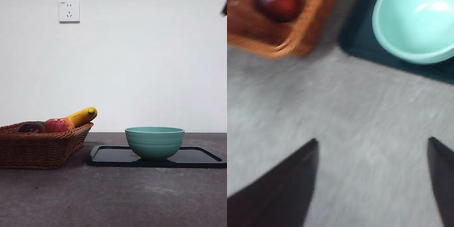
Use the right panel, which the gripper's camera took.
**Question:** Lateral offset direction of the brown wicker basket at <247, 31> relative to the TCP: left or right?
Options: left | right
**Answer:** left

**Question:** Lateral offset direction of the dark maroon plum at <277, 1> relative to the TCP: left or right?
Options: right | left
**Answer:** left

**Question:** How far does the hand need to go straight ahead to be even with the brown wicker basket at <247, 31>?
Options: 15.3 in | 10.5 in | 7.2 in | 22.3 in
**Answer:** 15.3 in

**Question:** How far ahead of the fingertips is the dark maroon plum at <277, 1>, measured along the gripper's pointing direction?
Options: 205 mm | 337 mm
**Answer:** 337 mm

